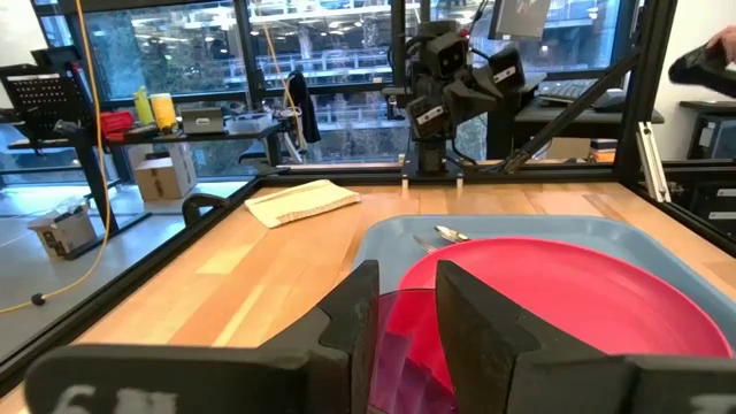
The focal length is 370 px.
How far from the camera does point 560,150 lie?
1.106 m

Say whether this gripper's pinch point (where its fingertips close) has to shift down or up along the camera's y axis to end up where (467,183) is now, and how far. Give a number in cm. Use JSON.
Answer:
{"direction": "up", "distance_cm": 7.8}

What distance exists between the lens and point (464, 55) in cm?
55.2

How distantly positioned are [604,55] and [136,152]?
407.4 cm

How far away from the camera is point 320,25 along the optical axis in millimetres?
3080

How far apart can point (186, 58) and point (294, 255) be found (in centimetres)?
341.1

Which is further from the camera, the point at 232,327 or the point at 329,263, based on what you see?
the point at 329,263

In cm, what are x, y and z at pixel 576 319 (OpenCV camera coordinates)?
(20.3, 10.8, 36.5)

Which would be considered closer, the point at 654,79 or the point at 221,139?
the point at 654,79

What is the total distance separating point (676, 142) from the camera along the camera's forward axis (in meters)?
2.650

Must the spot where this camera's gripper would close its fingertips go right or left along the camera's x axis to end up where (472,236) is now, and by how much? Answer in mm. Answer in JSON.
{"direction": "right", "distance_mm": 140}

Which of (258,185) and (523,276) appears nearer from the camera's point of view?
(523,276)

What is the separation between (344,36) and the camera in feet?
10.133

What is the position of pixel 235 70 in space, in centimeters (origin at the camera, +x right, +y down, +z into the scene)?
(-120.4, -123.4, 327.5)

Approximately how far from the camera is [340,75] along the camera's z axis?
3.189m

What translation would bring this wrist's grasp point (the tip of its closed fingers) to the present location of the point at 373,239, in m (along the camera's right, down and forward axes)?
(-0.008, 0.022, 0.406)

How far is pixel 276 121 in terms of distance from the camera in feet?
7.363

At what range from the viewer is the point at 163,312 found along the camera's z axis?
0.441 metres

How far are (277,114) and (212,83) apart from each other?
1351 millimetres

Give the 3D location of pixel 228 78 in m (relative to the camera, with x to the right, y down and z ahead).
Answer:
(-1.274, -1.171, 3.299)

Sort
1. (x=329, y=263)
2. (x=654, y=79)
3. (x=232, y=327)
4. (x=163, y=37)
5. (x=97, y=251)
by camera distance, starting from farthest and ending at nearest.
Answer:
1. (x=163, y=37)
2. (x=97, y=251)
3. (x=654, y=79)
4. (x=329, y=263)
5. (x=232, y=327)

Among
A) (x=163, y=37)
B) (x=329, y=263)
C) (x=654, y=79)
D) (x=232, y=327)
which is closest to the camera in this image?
(x=232, y=327)

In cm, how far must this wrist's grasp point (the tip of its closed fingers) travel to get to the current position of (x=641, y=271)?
36.8

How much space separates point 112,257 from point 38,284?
0.402 metres

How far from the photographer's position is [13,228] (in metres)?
3.103

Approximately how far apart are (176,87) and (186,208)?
3194 mm

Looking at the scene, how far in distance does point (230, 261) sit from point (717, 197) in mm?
926
